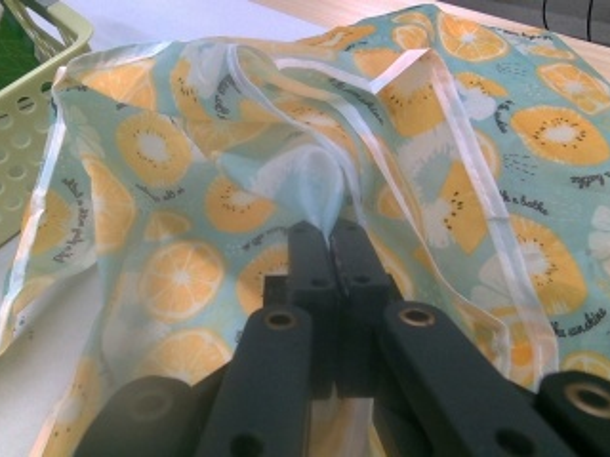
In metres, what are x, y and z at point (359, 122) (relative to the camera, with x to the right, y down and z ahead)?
(0.023, -0.044, 0.175)

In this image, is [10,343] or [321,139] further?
[10,343]

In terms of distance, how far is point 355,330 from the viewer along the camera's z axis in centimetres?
8.0

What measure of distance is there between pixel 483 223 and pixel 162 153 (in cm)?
14.8

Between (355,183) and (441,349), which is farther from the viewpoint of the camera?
(355,183)

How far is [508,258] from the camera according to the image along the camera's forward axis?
0.592 ft

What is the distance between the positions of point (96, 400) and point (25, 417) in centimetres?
4.1

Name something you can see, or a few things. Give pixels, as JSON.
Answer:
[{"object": "bag", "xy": [195, 200]}]

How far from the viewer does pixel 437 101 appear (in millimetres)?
194

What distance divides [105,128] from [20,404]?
14.4cm

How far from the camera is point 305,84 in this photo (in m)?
0.175

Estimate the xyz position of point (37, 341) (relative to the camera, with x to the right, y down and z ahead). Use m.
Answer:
(-0.144, 0.061, 0.215)

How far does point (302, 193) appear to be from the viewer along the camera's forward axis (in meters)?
0.152

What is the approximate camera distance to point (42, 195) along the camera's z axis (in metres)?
0.193

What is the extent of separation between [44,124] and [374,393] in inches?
9.61

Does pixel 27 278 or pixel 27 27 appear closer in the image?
pixel 27 278

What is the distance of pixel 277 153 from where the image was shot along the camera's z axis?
165mm

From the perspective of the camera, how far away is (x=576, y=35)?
1216 mm
